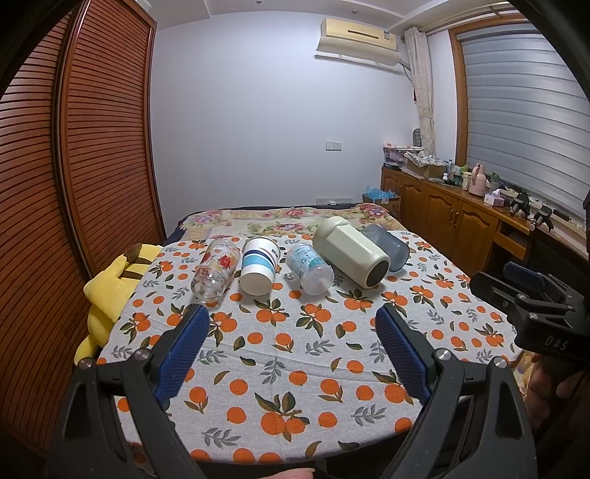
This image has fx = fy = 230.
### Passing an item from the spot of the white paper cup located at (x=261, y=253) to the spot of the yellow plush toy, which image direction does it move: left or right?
Left

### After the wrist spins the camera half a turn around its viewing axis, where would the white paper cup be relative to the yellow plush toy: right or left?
Left

